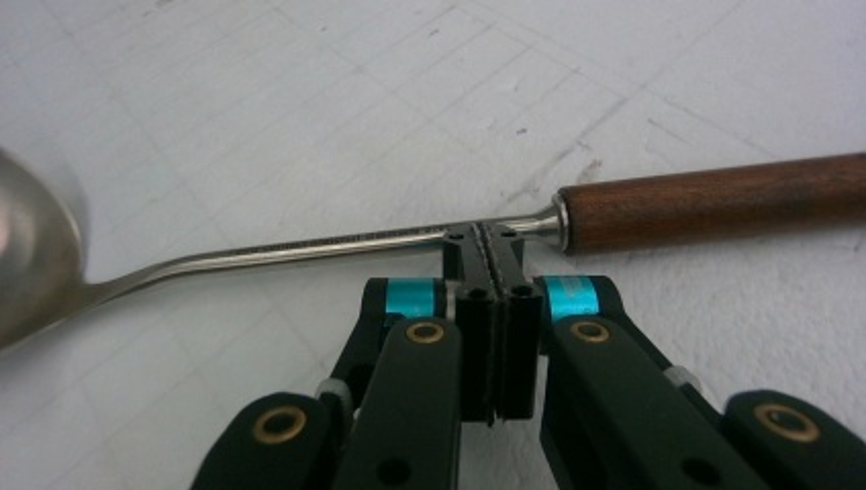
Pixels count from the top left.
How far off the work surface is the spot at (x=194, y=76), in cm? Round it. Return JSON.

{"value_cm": 0}

